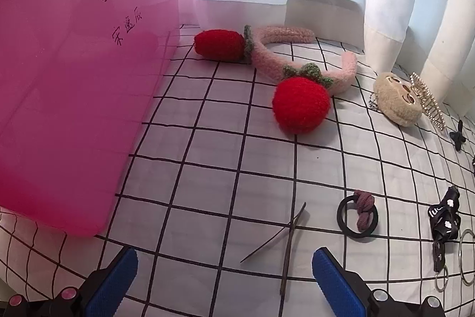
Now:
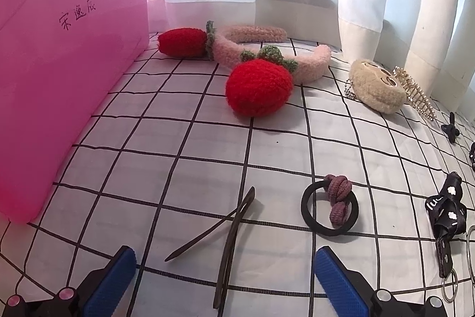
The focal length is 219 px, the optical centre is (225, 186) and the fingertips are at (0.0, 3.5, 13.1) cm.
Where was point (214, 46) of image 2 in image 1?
[254, 53]
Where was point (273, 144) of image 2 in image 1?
[314, 159]
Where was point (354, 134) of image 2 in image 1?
[377, 148]
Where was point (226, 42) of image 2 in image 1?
[267, 52]
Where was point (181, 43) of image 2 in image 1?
[220, 48]
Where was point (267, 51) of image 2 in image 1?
[308, 69]
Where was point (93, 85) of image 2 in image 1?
[141, 94]
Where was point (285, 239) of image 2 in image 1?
[325, 240]
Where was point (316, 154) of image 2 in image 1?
[347, 169]
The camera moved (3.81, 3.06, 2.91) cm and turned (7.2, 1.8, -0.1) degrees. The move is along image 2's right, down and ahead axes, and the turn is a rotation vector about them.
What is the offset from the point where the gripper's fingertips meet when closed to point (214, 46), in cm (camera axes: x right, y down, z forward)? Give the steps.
Same point in image 1: (254, 53)
Lens distortion: too large to triangulate
Estimated depth ≈ 20.2 cm
Right of the camera ≈ -1.2 cm
Down from the camera ≈ -15.3 cm
Offset = (right, down, depth) − fingertips = (-1.2, -15.3, 20.2) − (0.0, 3.5, 13.1) = (-1.2, -18.8, 7.1) cm
Would closing now pinch that exact spot? no
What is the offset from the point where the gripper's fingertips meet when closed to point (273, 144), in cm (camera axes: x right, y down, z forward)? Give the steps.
Same point in image 1: (314, 159)
Lens distortion: small
With the camera's turn undone = (314, 159) rotated by (-7.2, -1.8, 0.1) degrees = (305, 187)
Parallax in y = 187 − 144 = 43 px
Pixels from centre = 187 − 186 = 1 px
Depth = (focal length × move down − pixels from centre × move ahead) ÷ parallax = (219 × 3.06 − 1 × 2.91) ÷ 43 = (670.14 − 2.91) ÷ 43 = 667.23 ÷ 43 = 15.5 cm
Right of the camera ≈ 3.5 cm
Down from the camera ≈ -3.1 cm
Offset = (right, down, depth) − fingertips = (3.5, -3.1, 15.5) − (0.0, 3.5, 13.1) = (3.5, -6.6, 2.4) cm
Would closing now pinch that exact spot? no
